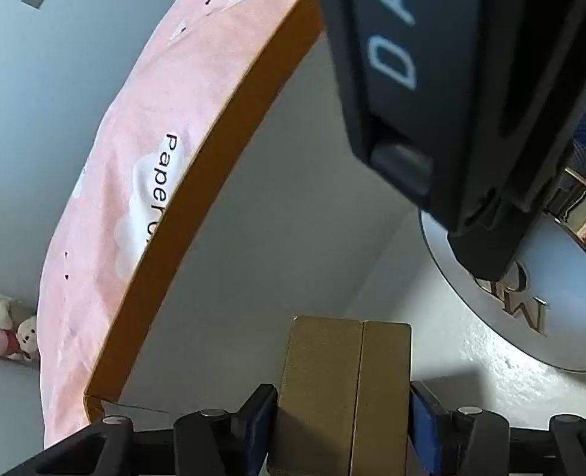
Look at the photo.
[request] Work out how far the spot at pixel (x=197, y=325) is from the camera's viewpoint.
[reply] 20.3 cm, roughly.
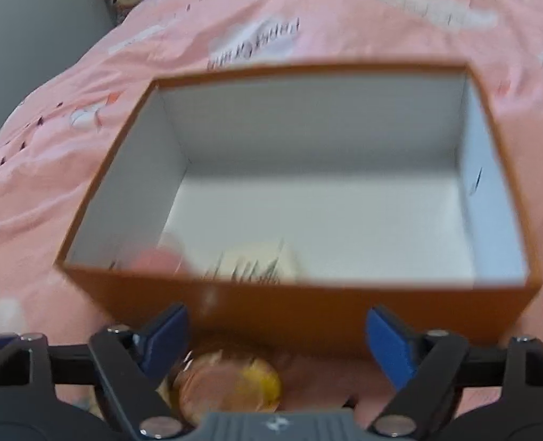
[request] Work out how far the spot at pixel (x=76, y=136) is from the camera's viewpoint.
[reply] 47.7 cm, roughly.
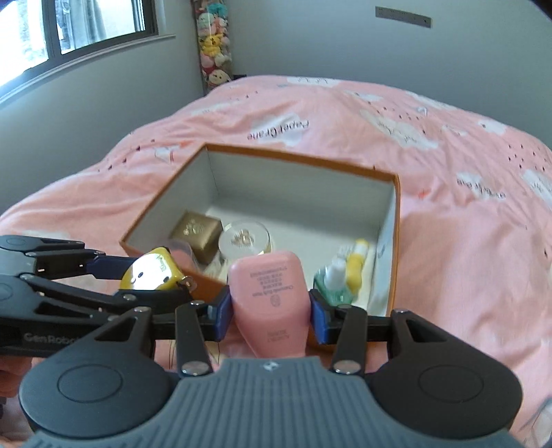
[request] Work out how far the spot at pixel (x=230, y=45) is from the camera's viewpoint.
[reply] 176.4 cm, roughly.
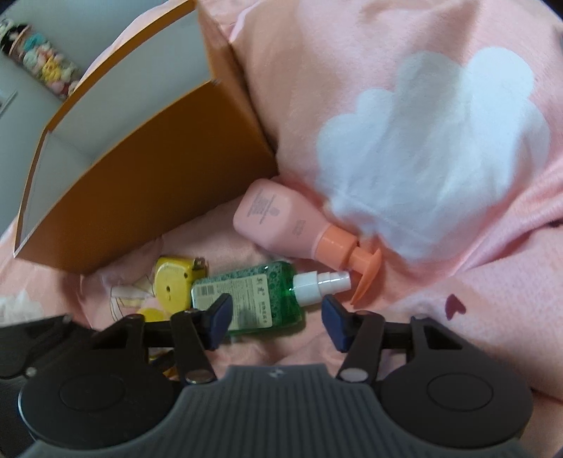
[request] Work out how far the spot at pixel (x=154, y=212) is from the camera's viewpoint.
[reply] 21.5 cm, roughly.
